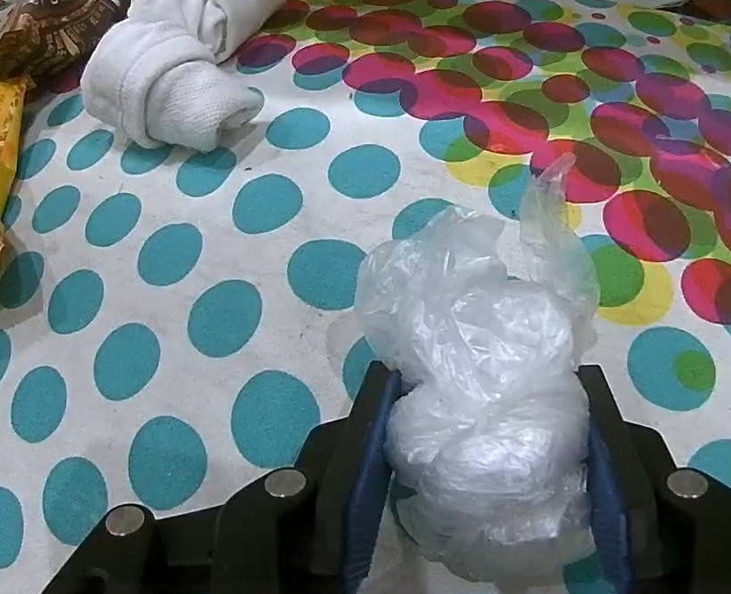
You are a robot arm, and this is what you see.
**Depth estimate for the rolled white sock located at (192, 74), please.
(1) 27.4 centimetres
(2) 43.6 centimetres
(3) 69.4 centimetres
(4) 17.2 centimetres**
4

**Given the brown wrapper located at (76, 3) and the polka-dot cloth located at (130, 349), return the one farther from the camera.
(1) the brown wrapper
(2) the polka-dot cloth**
1

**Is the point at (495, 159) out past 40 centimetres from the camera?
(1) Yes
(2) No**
2

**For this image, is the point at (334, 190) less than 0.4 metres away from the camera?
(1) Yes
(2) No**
1

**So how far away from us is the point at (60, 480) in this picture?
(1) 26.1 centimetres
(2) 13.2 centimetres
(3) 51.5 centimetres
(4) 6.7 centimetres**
2

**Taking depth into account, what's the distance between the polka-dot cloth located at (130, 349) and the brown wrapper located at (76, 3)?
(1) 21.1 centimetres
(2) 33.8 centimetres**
1

